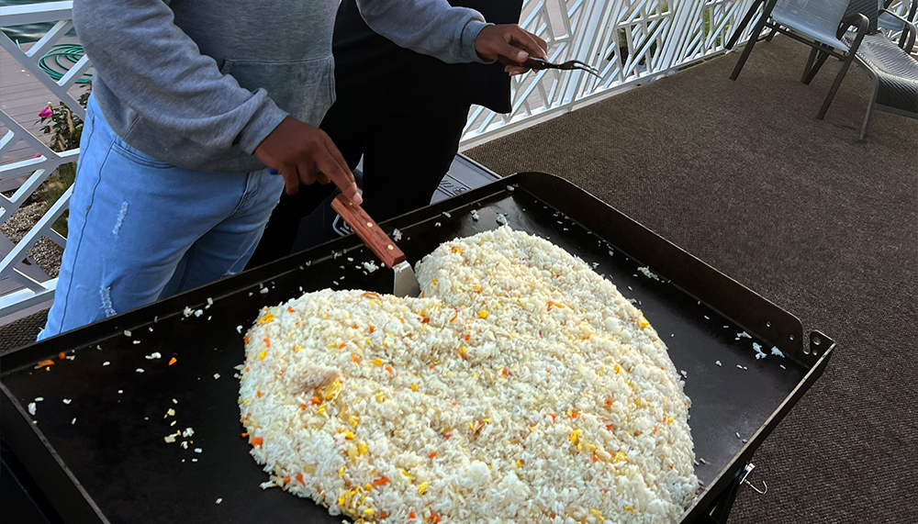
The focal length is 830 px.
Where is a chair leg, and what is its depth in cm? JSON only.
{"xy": [835, 85], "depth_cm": 443.5}
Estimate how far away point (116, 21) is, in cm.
113.6
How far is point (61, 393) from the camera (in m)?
1.234
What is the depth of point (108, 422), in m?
1.221
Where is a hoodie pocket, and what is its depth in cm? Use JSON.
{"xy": [290, 83], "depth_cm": 136.1}
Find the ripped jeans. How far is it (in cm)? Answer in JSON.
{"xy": [151, 228], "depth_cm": 136.3}
